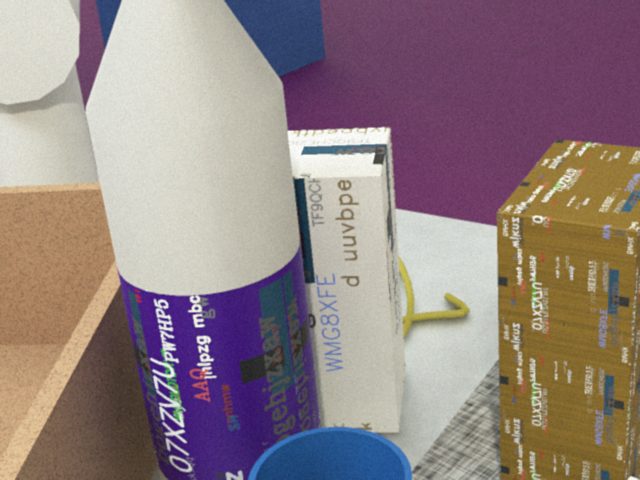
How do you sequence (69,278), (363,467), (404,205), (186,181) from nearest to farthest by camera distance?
(186,181) → (363,467) → (69,278) → (404,205)

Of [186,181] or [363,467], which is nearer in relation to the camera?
[186,181]

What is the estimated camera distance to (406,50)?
12.067 feet

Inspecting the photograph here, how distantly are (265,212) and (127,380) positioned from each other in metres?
0.153

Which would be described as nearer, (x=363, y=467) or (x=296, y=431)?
(x=363, y=467)

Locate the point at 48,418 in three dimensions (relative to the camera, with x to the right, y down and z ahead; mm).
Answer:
(-117, 77, 447)

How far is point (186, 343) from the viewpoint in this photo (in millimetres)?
471

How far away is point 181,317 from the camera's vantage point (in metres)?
0.465

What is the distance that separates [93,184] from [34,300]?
0.099 m

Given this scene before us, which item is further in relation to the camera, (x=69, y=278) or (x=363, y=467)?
(x=69, y=278)

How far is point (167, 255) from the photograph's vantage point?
451 millimetres

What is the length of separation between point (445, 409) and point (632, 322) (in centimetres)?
17.6

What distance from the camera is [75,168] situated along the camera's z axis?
2.729 ft

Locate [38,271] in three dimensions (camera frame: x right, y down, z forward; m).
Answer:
(-0.190, 0.021, 0.699)

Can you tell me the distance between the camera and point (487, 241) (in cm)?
81.0

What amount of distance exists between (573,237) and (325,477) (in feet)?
0.512

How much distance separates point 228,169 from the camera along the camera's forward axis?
43.6cm

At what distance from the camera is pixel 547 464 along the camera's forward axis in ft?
1.752

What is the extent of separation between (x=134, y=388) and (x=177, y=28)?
0.733 feet

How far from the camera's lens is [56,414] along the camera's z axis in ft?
1.494

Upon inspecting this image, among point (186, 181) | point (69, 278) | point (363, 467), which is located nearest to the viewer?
point (186, 181)

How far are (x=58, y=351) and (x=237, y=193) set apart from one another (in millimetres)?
325

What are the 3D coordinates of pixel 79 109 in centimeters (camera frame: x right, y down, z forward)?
(-19.2, -10.4, 82.9)
